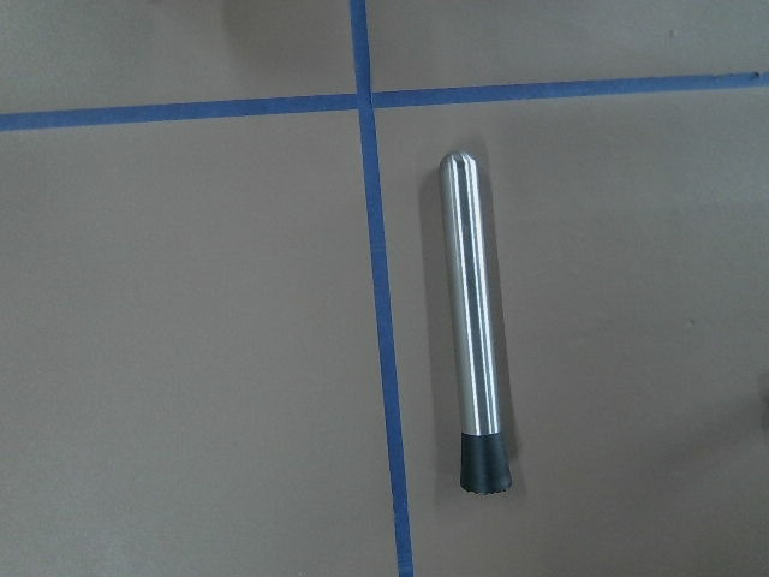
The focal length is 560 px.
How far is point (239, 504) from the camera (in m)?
0.35
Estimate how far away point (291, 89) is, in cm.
34.3
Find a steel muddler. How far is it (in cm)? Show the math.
Position in the image: (475, 326)
Edges: (463, 153), (486, 493)
Apparent size = √((486 − 463)² + (493 − 153)²) = 341 px
Real size ≈ 20.7 cm
Distance from the camera = focal length × real size / apparent size = 560 × 20.7 / 341 = 34.0 cm
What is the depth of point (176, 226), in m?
0.34
